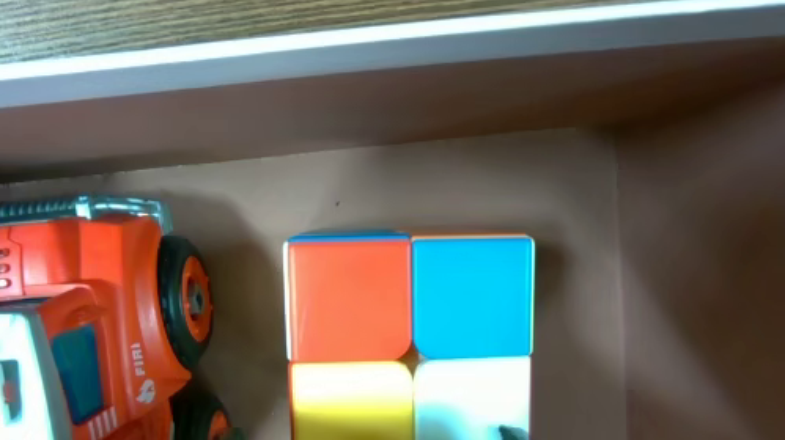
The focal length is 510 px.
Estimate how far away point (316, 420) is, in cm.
10.3
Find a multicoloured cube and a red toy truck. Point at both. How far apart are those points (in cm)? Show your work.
Multicoloured cube: at (411, 304), depth ~ 10.1 cm
Red toy truck: at (40, 333), depth ~ 8.8 cm
Offset across the image ~ 6.5 cm
Depth offset = 10.1 - 8.8 = 1.3 cm
Total distance = sqrt(offset across the image**2 + depth offset**2) = sqrt(6.5**2 + 1.3**2) = 6.6 cm
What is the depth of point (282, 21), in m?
0.144
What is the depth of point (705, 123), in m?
0.113
